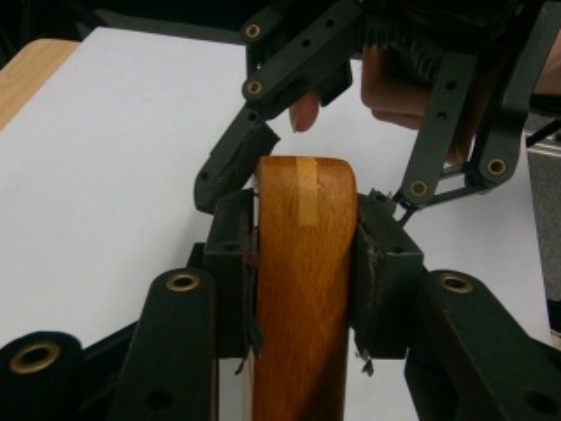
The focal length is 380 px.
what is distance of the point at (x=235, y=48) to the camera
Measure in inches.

17.7 inches.

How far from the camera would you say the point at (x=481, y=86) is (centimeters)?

13.3 centimeters.

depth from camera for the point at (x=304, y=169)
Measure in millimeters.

87 millimeters.

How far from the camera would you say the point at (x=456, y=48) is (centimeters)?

12.2 centimeters.

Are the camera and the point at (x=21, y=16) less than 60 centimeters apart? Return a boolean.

False

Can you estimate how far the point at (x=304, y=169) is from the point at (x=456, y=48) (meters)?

0.074 meters.

